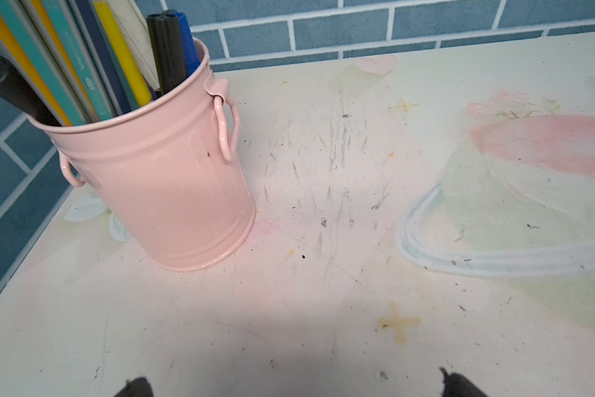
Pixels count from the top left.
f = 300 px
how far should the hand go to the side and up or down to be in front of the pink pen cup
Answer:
2.8 inches to the left; 1.6 inches up
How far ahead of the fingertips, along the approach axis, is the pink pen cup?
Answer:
approximately 3.3 inches
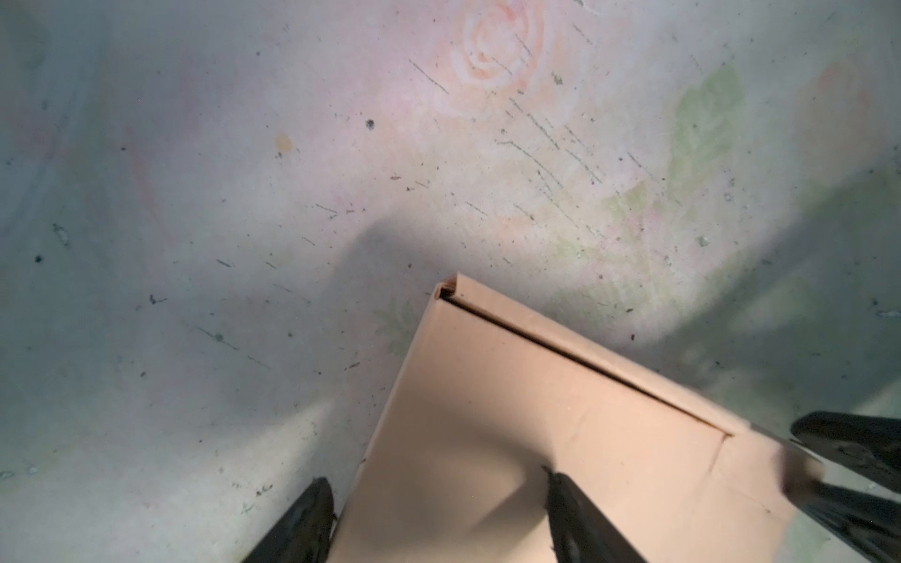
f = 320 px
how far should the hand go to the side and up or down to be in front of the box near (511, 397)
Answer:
0.8 inches to the right; 1.1 inches up
